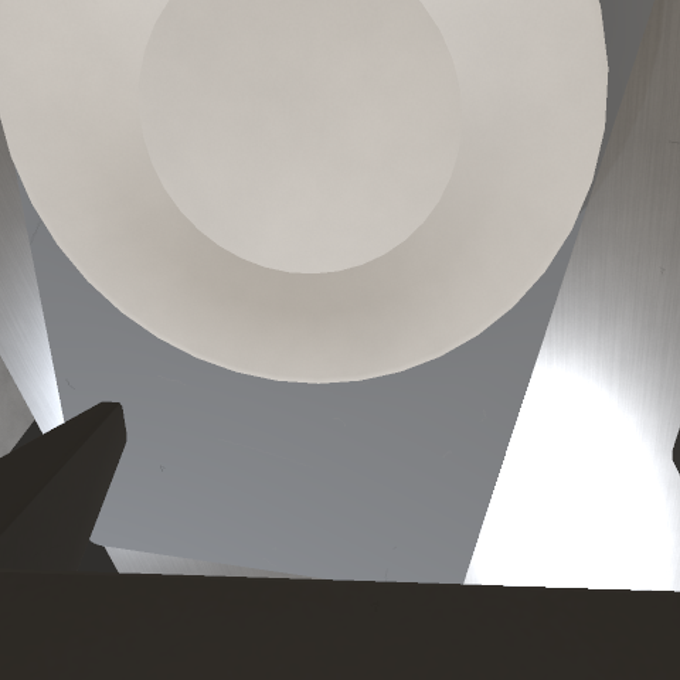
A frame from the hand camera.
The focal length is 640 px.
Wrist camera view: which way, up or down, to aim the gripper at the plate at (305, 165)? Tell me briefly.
In the picture, up.
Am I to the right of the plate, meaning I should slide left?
Yes.
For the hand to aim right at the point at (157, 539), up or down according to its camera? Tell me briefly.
It's down.
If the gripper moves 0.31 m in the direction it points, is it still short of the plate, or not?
No.
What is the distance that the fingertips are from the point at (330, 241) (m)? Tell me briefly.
0.155 m in a straight line.
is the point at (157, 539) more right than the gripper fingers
No.
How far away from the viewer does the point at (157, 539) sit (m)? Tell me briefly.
Around 0.379 m.
